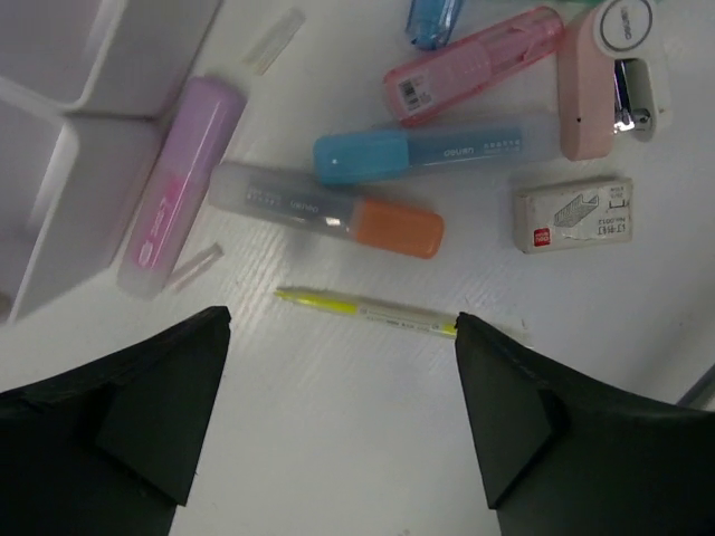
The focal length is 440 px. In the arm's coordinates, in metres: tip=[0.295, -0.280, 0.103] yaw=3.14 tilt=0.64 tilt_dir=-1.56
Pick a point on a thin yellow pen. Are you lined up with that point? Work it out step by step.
Thin yellow pen: pixel (369, 313)
Going straight down, the gripper lands at: (349, 263)
Gap right in the picture ≈ 0.011 m
Gap up in the picture ≈ -0.028 m
Picture right, in the arm's axes = (cos(yaw), sin(yaw)) = (cos(3.14), sin(3.14)) = (-1.000, 0.002)
Picture up, in the arm's axes = (-sin(yaw), cos(yaw)) = (-0.002, -1.000)
Move = gap right * picture right + gap up * picture up = 0.011 * (-1.000, 0.002) + (-0.028) * (-0.002, -1.000) = (-0.011, 0.028) m
Target = tip + move = (0.295, -0.280) + (-0.011, 0.028) = (0.284, -0.252) m
Distance to move = sqrt((-0.011)^2 + 0.028^2) = 0.030 m
Lined up (within 0.02 m)? 0.030 >= 0.02, so no
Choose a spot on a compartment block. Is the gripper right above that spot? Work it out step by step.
Compartment block: pixel (69, 132)
Going straight down, the gripper lands at: (349, 263)
Gap right in the picture ≈ -0.094 m
Gap up in the picture ≈ 0.062 m
Picture right, in the arm's axes = (cos(yaw), sin(yaw)) = (cos(3.14), sin(3.14)) = (-1.000, 0.002)
Picture up, in the arm's axes = (-sin(yaw), cos(yaw)) = (-0.002, -1.000)
Move = gap right * picture right + gap up * picture up = -0.094 * (-1.000, 0.002) + 0.062 * (-0.002, -1.000) = (0.094, -0.062) m
Target = tip + move = (0.295, -0.280) + (0.094, -0.062) = (0.389, -0.342) m
Distance to move = sqrt(0.094^2 + (-0.062)^2) = 0.113 m
Lined up (within 0.02 m)? 0.113 >= 0.02, so no
